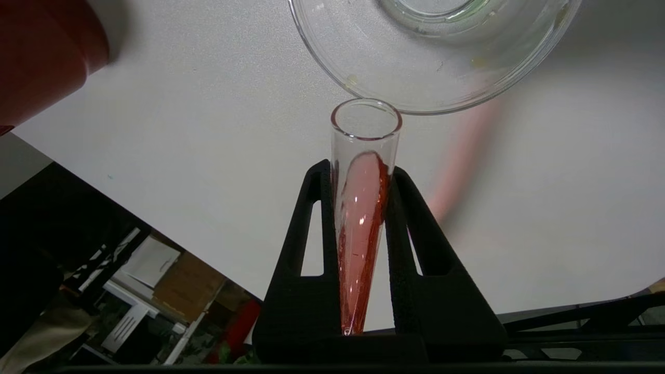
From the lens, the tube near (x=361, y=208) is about 11.5 cm away.
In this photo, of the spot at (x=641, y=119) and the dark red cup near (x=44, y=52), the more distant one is the dark red cup near (x=44, y=52).
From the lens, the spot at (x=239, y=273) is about 44.8 cm away.
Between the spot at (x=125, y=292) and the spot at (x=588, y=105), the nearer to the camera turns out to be the spot at (x=588, y=105).
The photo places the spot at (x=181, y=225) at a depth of 41.5 cm.
